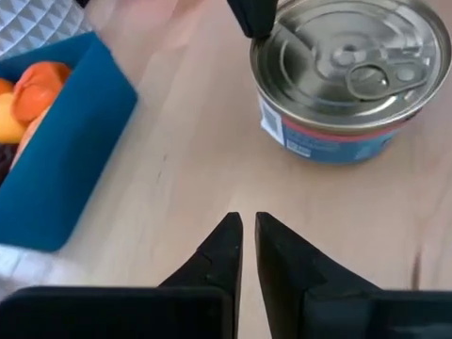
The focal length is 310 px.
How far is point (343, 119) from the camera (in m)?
0.133
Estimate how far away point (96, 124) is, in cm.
25.1
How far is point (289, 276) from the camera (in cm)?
6.6
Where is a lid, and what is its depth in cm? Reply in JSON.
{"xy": [353, 57], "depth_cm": 13.9}
